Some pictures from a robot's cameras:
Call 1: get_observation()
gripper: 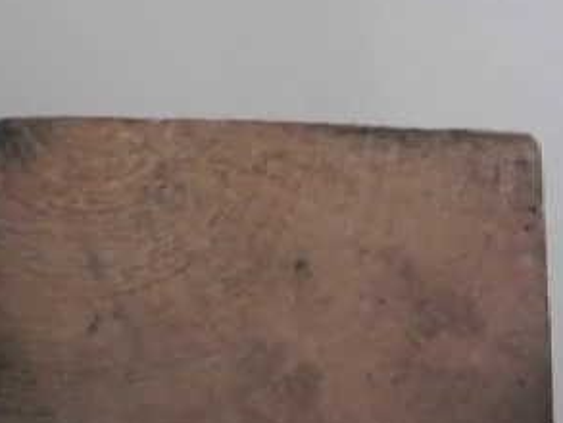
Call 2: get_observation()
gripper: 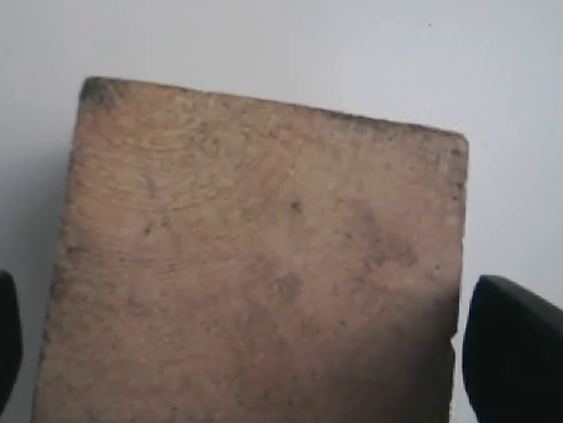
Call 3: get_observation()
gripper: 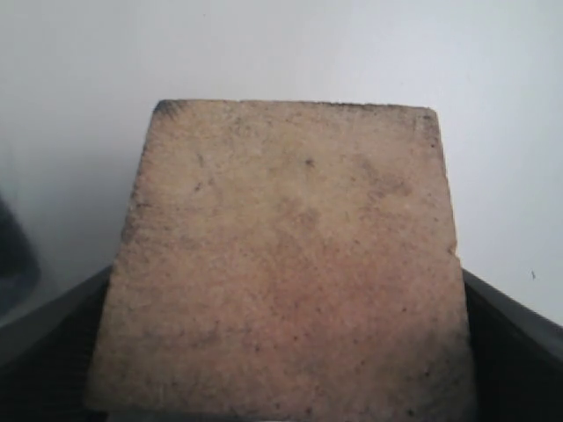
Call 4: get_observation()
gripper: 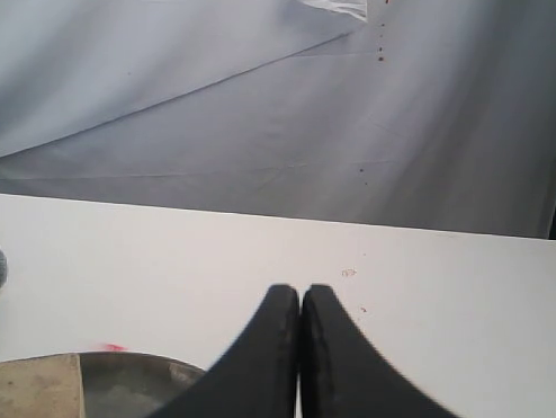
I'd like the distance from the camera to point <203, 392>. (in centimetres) 7.4 centimeters
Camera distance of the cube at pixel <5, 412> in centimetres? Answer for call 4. 28.5 centimeters
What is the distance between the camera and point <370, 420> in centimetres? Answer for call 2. 10.6 centimeters
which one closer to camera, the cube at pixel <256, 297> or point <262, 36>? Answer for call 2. The cube at pixel <256, 297>
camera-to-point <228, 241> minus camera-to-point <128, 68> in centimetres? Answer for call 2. -8.9 centimeters
